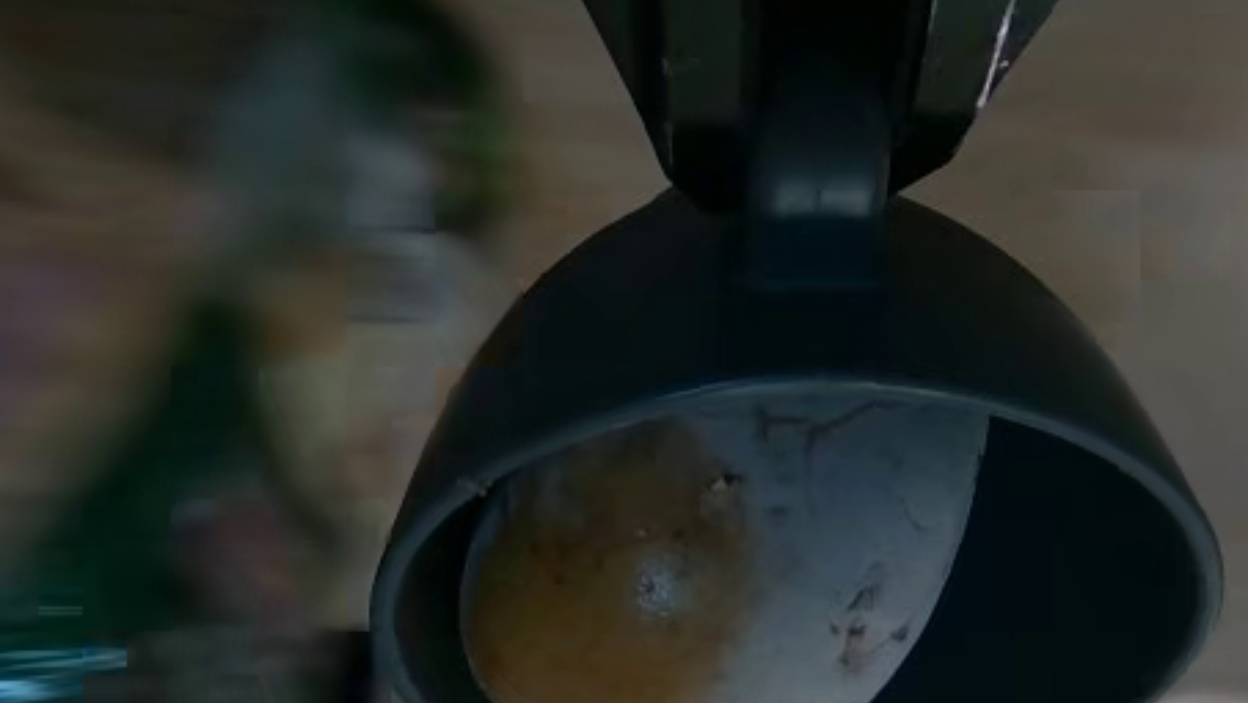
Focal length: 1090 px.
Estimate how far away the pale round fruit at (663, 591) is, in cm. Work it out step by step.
Real size ≈ 5.2 cm
Opposite edges: (464, 591), (938, 591)
Size in the image = 938 - 464 = 474 px
Depth = focal length · real size / size in the image = 1090 · 5.2 / 474 = 12.0 cm
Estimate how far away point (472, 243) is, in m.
0.232
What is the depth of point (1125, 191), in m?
0.261
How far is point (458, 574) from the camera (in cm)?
12.6
